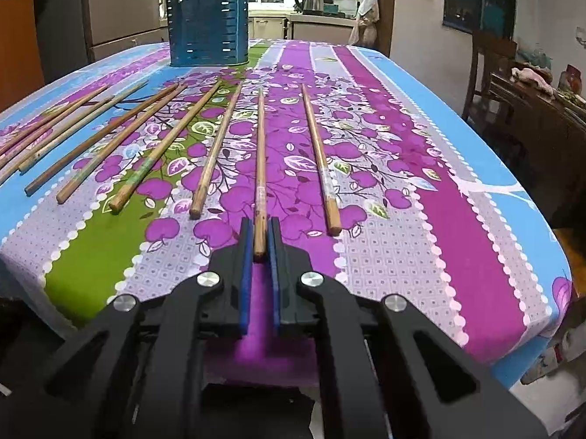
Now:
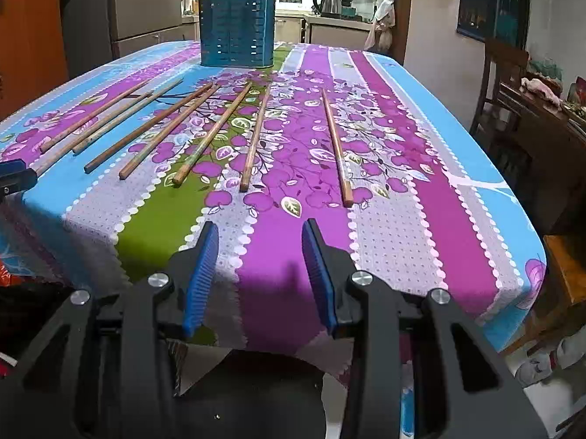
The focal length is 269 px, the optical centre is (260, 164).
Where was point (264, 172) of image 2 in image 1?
[224, 190]
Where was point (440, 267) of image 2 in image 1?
[457, 310]
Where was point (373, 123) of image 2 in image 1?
[362, 121]
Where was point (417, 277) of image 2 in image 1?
hidden
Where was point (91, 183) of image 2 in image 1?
[30, 209]
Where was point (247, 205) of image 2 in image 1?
[198, 238]
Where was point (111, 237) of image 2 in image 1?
[40, 278]
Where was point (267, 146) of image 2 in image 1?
[231, 156]
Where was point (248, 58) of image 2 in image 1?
[221, 56]
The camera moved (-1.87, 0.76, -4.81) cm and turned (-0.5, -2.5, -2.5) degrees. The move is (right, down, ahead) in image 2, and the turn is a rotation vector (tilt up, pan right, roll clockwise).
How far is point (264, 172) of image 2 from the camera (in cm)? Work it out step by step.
In image 1: (224, 190)
Lens distortion: small
Without the rotation = (224, 190) rotated by (0.5, 2.5, 2.5) degrees = (235, 186)
Shift in x = 235 - 264 = -29 px
Pixels from centre = 235 - 260 = -25 px
Depth = (focal length · move right - pixels from centre · move ahead) / shift = (269 · (-1.87) - (-25) · (-4.81)) / (-29) = (-503.03 - 120.25) / (-29) = -623.28 / (-29) = 21.5 cm
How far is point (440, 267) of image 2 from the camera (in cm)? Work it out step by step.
In image 1: (457, 310)
Lens distortion: too large to triangulate
Depth by eye ≈ 13.0 cm
